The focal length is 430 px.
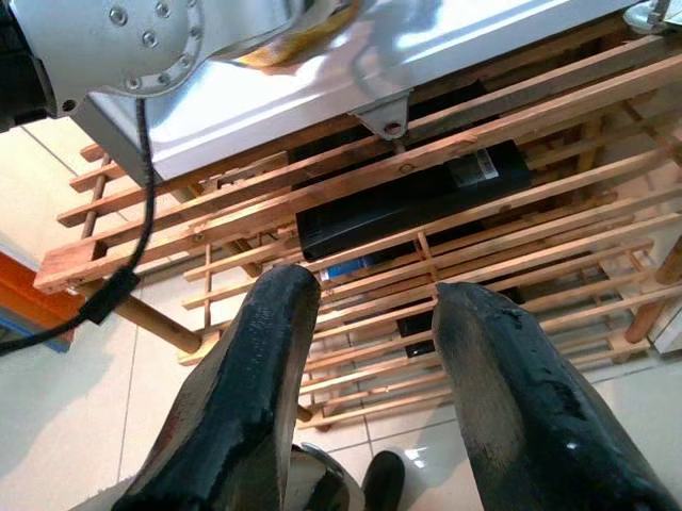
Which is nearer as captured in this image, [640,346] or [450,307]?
[450,307]

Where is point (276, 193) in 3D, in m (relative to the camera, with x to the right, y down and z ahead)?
(-0.050, -0.045, 0.329)

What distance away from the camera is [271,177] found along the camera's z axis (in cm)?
32.2

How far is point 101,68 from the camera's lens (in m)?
0.163

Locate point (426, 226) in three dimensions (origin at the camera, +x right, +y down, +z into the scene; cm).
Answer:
(8.9, -2.6, 44.3)

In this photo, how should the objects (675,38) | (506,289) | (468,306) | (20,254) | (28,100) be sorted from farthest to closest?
(20,254)
(506,289)
(675,38)
(28,100)
(468,306)

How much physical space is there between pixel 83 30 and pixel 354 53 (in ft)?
0.609

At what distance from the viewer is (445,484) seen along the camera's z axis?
73.5 centimetres

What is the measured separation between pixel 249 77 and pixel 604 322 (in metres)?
0.713

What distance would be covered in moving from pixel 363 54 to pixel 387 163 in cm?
7.6

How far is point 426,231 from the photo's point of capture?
0.445m

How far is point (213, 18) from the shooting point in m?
0.188

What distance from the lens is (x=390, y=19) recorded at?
290 mm

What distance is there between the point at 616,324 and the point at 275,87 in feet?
2.306

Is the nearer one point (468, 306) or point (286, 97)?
point (468, 306)

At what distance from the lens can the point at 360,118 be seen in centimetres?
31.1

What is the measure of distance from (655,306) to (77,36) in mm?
725

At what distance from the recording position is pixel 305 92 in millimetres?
310

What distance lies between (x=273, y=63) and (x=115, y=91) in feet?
0.530

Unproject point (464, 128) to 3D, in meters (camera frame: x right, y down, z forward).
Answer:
(0.087, -0.088, 0.302)

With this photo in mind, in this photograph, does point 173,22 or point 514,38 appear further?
point 514,38

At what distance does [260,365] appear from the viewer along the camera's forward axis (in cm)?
6.3

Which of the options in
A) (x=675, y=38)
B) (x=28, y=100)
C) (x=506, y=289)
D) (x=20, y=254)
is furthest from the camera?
(x=20, y=254)
